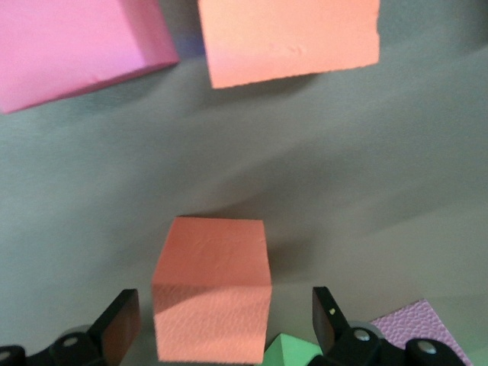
Input: Tell me how to nudge the arm so it's aiming right at the orange block at (212, 277).
Output: Left by 6 mm, up by 14 mm
